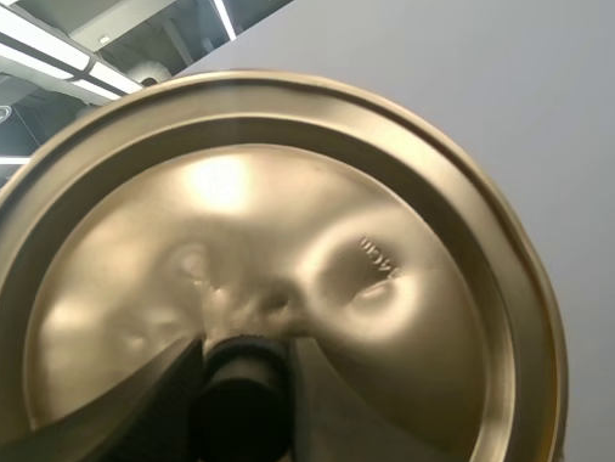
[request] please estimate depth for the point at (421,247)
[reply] About 14.9 cm
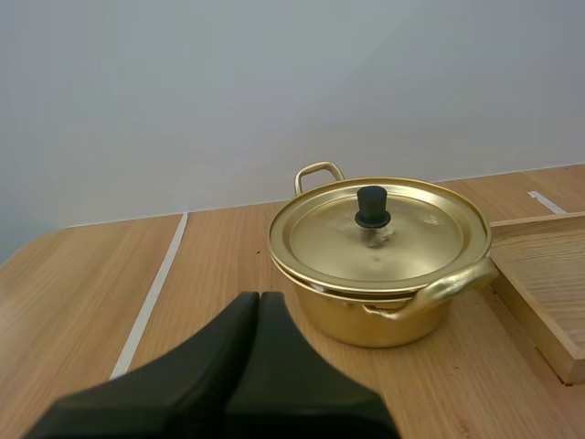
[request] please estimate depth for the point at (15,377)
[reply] About 28.4 cm
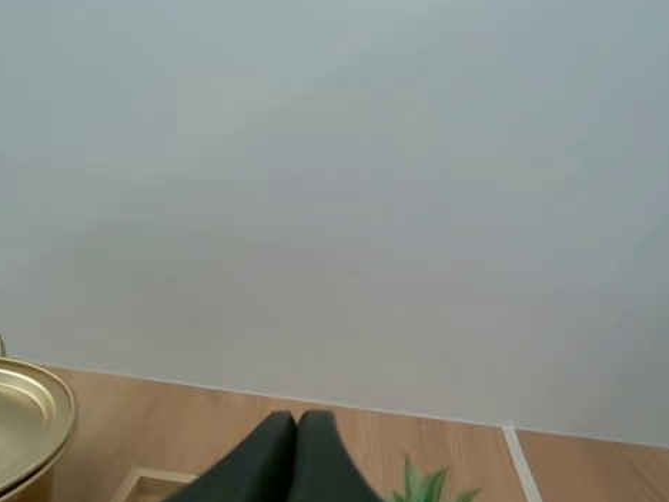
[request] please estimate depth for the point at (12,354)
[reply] About 53.1 cm
